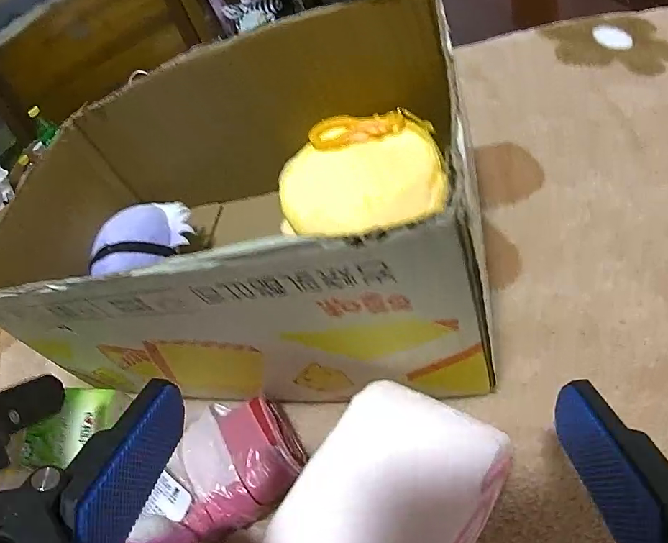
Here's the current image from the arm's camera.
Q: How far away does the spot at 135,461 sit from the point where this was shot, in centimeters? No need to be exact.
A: About 8 cm from the camera.
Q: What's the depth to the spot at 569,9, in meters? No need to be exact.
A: About 1.25 m from the camera.
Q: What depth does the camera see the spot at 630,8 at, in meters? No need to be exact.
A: About 1.16 m from the camera.
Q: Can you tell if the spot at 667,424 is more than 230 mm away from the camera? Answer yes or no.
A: no
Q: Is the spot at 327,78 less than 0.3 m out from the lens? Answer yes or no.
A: yes
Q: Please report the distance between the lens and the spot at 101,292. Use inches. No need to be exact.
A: Estimated at 5 in.
